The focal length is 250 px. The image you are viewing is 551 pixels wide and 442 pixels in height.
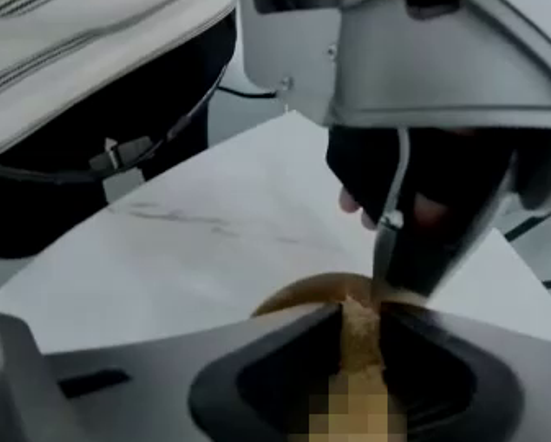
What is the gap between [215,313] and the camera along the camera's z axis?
16.7cm

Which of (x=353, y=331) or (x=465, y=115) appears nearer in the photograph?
(x=465, y=115)

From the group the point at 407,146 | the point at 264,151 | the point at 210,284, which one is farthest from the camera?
the point at 264,151

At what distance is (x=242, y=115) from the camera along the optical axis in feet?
3.587

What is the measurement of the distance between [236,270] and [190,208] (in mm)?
56

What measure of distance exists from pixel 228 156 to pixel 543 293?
1.287ft

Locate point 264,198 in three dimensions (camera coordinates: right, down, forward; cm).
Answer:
(-0.9, -1.7, 19.6)

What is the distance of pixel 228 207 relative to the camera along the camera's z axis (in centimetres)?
19.1

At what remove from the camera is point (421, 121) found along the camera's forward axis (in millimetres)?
50

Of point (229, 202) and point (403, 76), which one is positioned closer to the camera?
point (403, 76)

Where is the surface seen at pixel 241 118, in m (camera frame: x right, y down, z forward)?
(-0.172, -0.449, 1.085)

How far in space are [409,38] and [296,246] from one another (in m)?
0.158

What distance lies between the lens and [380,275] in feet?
0.362

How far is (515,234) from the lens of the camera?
0.683 metres

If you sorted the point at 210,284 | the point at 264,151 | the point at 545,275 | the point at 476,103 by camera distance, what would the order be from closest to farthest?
the point at 476,103
the point at 210,284
the point at 264,151
the point at 545,275

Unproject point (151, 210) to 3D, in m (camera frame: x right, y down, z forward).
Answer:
(-0.091, -0.006, 0.184)

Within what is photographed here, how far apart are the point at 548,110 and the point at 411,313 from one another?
0.070 meters

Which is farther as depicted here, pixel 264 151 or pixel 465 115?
pixel 264 151

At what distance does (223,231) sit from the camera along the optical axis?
0.185 m

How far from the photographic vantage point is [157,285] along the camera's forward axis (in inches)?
6.64

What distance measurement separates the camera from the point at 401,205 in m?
0.088

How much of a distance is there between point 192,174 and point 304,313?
0.152 m

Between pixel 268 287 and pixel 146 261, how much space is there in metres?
0.084
